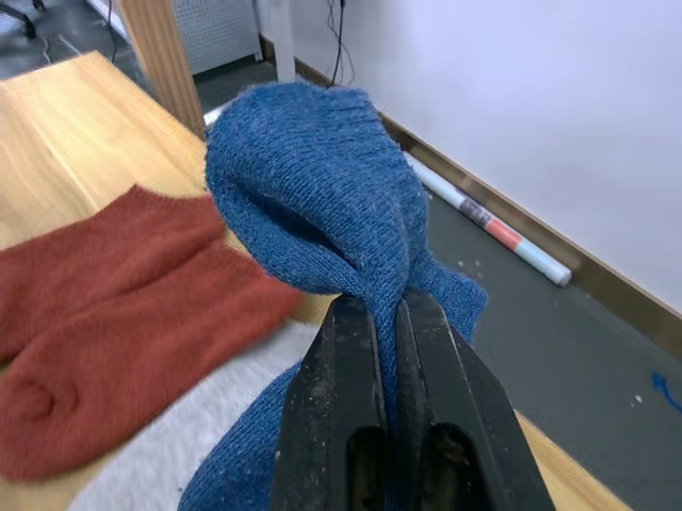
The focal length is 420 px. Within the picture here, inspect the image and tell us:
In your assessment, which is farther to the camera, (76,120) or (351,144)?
(76,120)

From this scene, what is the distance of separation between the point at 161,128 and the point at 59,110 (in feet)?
0.38

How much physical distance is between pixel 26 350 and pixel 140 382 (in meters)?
0.07

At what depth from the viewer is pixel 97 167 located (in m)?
0.34

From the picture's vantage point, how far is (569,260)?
1.05 meters

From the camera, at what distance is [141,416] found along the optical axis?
0.21m

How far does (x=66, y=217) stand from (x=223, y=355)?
177 mm

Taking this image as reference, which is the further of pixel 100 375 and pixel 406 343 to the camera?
pixel 100 375

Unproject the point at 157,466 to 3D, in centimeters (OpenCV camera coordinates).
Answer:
(-8.5, 9.9, 19.0)

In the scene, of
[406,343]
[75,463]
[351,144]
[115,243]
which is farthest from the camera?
[115,243]

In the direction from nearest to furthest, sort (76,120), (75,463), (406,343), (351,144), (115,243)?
(406,343)
(351,144)
(75,463)
(115,243)
(76,120)

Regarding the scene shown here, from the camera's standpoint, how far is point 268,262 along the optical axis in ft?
0.34

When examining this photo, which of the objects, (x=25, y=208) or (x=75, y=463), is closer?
(x=75, y=463)

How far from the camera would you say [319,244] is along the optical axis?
9.9 centimetres

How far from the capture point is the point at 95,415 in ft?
0.67

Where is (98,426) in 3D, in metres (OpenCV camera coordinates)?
(-0.119, 0.085, 0.202)

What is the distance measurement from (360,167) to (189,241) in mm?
207

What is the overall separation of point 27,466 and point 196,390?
0.262 feet

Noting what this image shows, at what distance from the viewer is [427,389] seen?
0.06 metres

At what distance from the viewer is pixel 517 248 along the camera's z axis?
110.1 centimetres

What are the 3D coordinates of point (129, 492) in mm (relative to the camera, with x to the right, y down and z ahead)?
(-94, 107, 183)

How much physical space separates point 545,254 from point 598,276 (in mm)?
130

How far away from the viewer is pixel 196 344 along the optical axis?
235 mm
